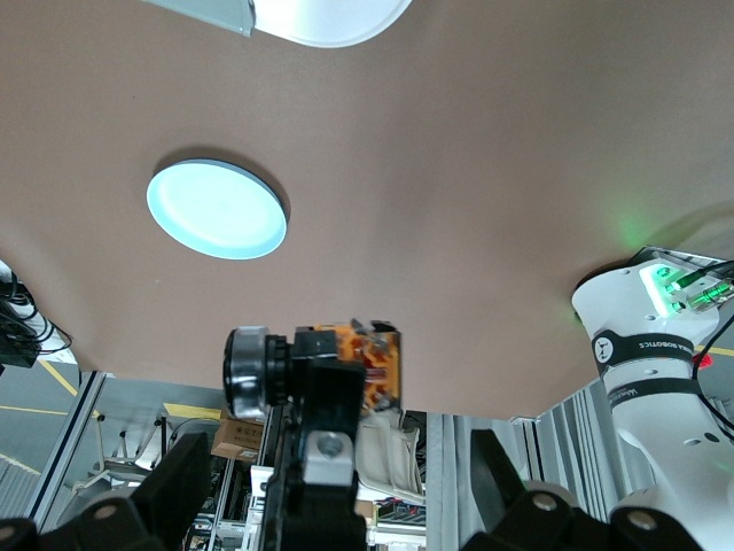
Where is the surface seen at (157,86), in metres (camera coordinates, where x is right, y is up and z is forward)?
(-0.225, 0.202, 0.468)

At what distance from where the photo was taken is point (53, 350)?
97.4 centimetres

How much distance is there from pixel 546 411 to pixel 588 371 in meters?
0.260

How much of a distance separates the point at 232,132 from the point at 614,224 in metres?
0.508

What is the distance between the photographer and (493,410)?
3.881ft

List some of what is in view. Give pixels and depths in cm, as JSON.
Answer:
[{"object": "blue plate", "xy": [216, 209], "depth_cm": 61.4}]

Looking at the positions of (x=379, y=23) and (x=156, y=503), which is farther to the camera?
(x=379, y=23)

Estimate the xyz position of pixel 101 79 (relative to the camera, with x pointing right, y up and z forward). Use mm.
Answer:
(-283, 209, 465)

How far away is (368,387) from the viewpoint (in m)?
0.305

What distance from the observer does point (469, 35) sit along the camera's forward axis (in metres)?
0.409

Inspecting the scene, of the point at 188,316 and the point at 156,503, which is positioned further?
the point at 188,316

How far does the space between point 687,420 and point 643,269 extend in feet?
0.691

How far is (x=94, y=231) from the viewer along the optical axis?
2.190 ft

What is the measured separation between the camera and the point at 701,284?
0.628 m

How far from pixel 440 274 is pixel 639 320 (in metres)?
0.287

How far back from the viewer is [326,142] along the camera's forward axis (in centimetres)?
51.7

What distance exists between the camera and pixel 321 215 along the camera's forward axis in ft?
2.017

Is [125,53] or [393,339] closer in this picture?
[393,339]
